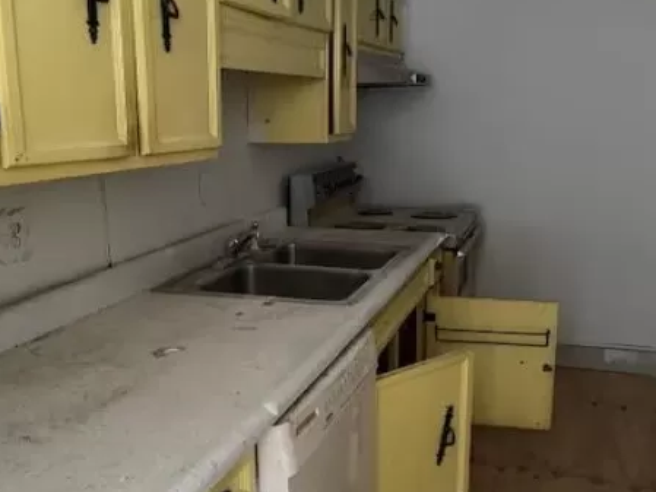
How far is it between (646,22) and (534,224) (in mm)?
1123

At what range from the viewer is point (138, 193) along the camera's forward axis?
6.67 ft

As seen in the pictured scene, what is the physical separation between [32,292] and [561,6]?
120 inches

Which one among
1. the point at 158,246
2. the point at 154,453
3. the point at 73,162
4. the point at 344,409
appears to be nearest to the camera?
the point at 154,453

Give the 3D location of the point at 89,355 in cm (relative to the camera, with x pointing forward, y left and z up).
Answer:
(148, 51, -24)

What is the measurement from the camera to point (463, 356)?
219 centimetres

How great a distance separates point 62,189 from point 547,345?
1.90 meters

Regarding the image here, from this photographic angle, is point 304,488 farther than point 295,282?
No

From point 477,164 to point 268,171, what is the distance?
1.42 metres

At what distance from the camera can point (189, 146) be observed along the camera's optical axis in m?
1.64

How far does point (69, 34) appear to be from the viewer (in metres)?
1.21

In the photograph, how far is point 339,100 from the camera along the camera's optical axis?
2.68 m

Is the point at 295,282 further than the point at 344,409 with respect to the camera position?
Yes

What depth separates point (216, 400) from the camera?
1.26m

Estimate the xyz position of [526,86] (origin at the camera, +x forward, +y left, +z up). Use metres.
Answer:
(3.76, -1.03, 0.83)

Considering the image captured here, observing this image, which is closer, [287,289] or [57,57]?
[57,57]

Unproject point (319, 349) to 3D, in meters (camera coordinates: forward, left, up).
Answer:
(1.53, 0.02, -0.22)

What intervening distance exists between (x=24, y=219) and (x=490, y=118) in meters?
2.81

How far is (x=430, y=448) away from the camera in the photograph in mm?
2141

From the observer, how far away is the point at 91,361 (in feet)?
4.73

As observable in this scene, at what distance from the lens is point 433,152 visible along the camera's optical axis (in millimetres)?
3937

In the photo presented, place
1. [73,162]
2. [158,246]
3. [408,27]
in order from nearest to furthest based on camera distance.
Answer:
[73,162], [158,246], [408,27]

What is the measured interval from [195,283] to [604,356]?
265 cm
